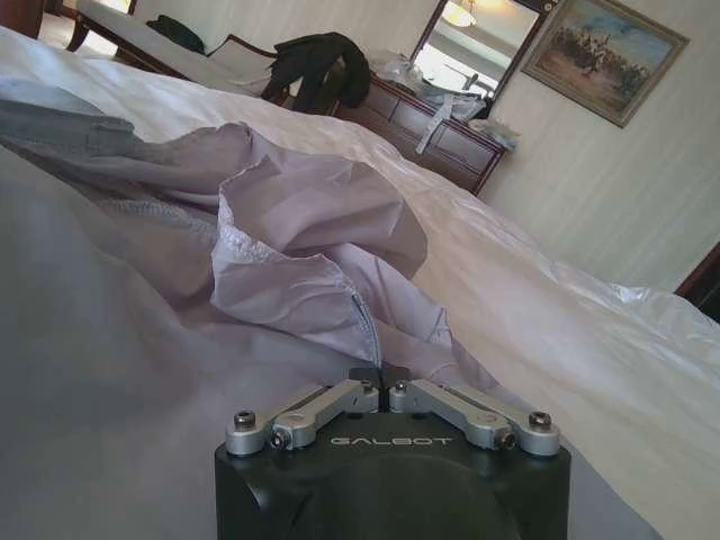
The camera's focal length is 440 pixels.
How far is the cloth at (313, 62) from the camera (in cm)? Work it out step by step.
Actual size ≈ 38.2 cm
Edge pixels: (311, 35), (317, 95)
Size in pixels = √((317 - 311)² + (95 - 35)²) = 60 px
Depth = focal length · actual size / size in pixels = 440 · 38.2 / 60 = 280.1 cm
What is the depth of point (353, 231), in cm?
27.8
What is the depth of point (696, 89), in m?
2.865
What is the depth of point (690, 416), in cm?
46.2
